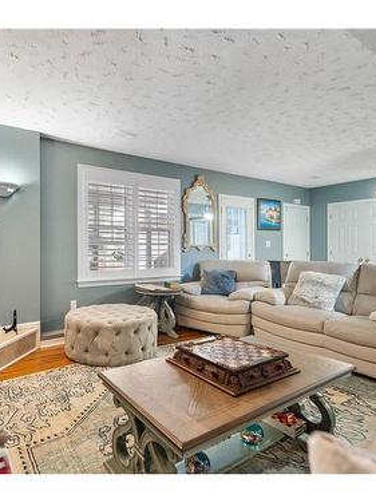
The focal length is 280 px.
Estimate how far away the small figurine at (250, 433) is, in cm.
153.2
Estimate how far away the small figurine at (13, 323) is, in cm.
292.6
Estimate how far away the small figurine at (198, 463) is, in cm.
132.9
